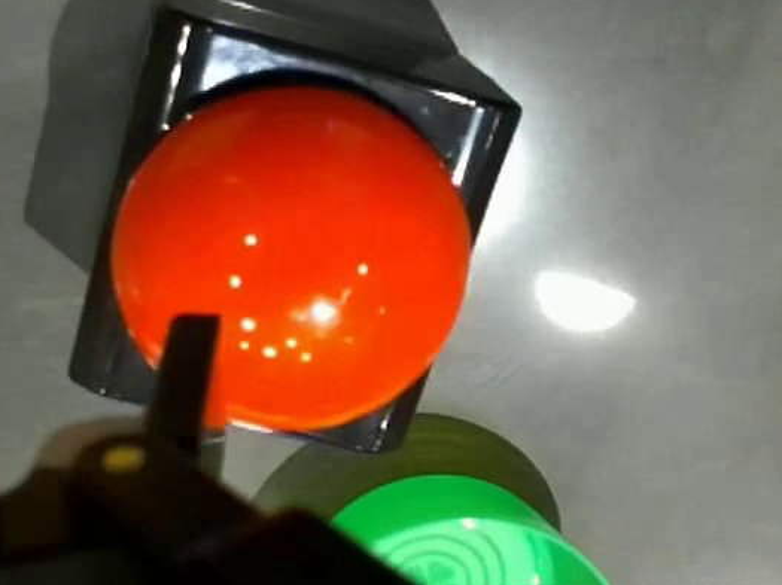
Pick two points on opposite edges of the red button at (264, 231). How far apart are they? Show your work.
Physical size ≈ 8.3 cm
Edge pixels: (154, 151), (435, 357)
Apparent size = √((435 − 154)² + (357 − 151)²) = 348 px
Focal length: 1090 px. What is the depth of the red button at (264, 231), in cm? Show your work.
Distance from the camera = focal length × physical size ÷ apparent size = 1090 × 8.3 ÷ 348 = 26.0 cm
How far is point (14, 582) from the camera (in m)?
0.11
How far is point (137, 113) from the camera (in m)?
0.27
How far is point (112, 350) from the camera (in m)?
0.29
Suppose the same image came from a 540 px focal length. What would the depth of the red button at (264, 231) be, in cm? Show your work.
Distance from the camera = focal length × physical size ÷ apparent size = 540 × 8.3 ÷ 348 = 12.9 cm
